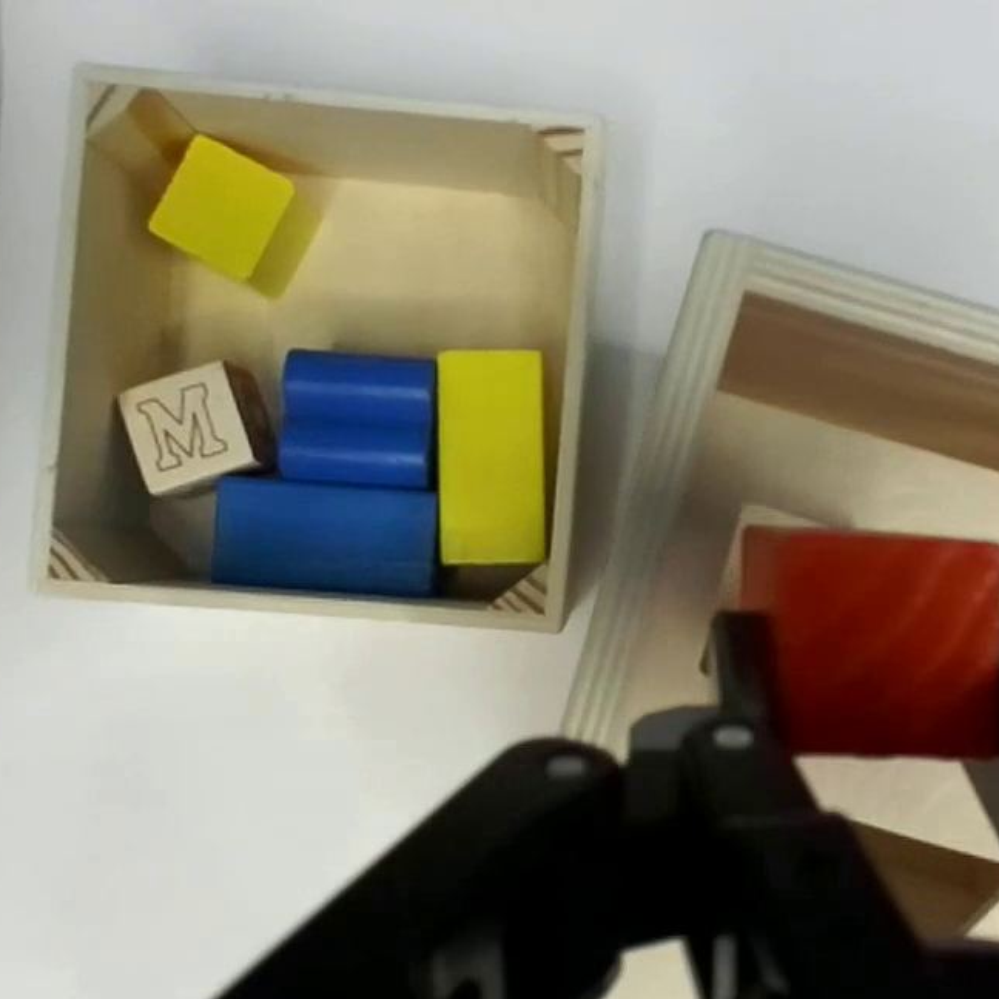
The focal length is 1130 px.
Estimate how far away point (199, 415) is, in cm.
30.9
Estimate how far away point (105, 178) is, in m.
0.29
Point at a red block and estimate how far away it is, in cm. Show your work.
Location: (879, 603)
Endpoints: (866, 754), (875, 534)
Size in pixels = sqrt((875 - 866)^2 + (754 - 534)^2) = 220 px
Actual size ≈ 3.0 cm
Distance from the camera = focal length * actual size / size in pixels = 1130 * 3.0 / 220 = 15.4 cm
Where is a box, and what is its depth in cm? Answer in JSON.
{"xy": [447, 190], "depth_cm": 34.3}
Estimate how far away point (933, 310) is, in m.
0.21
